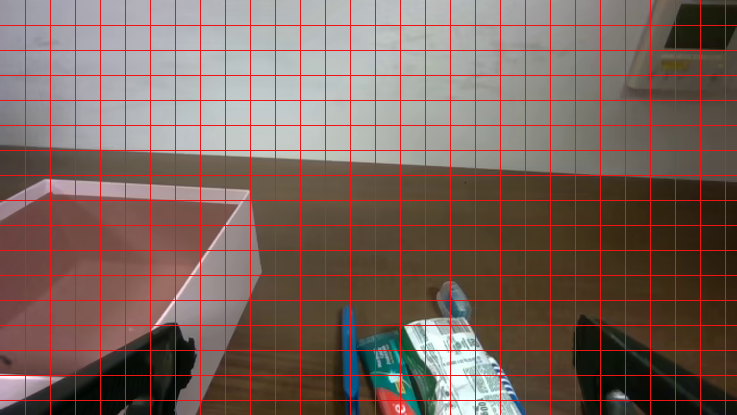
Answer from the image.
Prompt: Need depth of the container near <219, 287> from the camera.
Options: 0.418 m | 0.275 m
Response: 0.275 m

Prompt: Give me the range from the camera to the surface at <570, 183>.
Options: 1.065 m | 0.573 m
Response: 0.573 m

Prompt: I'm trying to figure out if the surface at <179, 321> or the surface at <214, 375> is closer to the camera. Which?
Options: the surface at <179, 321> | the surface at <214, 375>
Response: the surface at <179, 321>

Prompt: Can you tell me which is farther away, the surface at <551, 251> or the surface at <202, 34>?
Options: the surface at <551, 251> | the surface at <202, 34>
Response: the surface at <202, 34>

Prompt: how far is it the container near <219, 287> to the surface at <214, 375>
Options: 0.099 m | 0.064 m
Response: 0.064 m

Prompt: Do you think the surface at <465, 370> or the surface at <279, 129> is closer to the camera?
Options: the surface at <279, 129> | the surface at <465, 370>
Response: the surface at <465, 370>

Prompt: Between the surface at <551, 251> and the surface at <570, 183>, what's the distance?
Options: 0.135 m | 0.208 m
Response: 0.208 m

